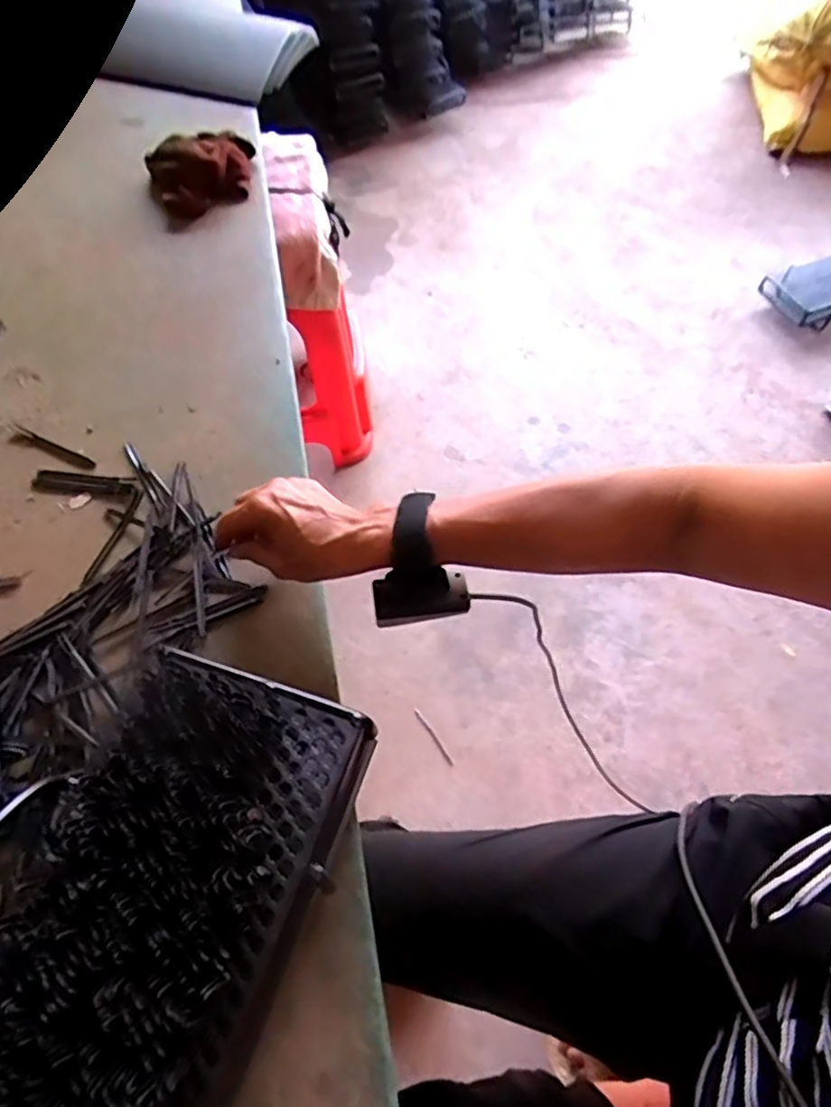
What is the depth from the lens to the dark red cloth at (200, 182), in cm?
73.7
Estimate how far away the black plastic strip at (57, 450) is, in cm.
57.6
